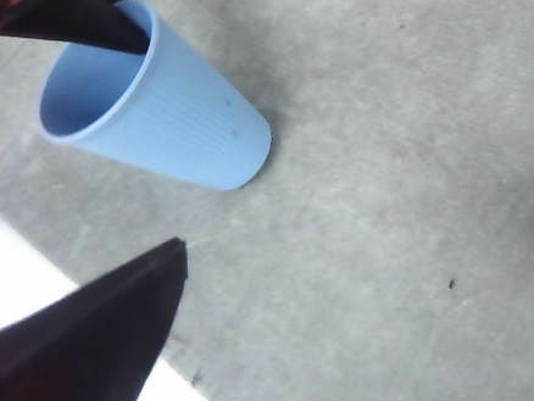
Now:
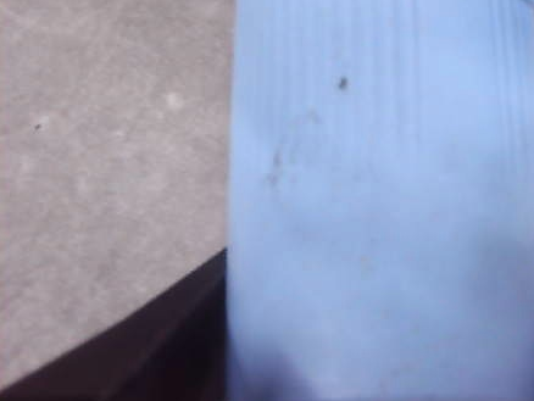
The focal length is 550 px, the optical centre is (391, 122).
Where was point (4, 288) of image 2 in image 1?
[171, 26]
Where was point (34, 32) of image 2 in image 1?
out of view
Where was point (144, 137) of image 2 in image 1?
out of view
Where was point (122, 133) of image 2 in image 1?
out of view
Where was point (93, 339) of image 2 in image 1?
on the gripper
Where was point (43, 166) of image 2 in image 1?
out of view
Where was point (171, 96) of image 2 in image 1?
out of view
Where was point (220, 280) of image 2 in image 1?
on the gripper
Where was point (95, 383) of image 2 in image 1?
on the gripper
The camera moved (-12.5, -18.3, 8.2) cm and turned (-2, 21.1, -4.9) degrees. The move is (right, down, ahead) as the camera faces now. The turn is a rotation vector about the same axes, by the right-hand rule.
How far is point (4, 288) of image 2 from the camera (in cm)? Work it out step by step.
Match in image 1: (171, 26)
Lens distortion: small
Corrected for the turn = (171, 26) rotated by (2, -21.1, 4.9) degrees = (-109, -56)
Disparity in y = -56 - 288 = -344 px
Pixels from centre = -56 - 122 = -178 px
Depth = (focal length · move down - pixels from centre · move ahead) / disparity = (550 · (-18.3) - (-178) · 8.2) / (-344) = (-10065 - (-1459.6)) / (-344) = -8605.4 / (-344) = 25.0 cm
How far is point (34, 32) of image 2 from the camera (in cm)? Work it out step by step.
Match in image 1: out of view, so can't triangulate
Depth by eye ≈ 29.2 cm
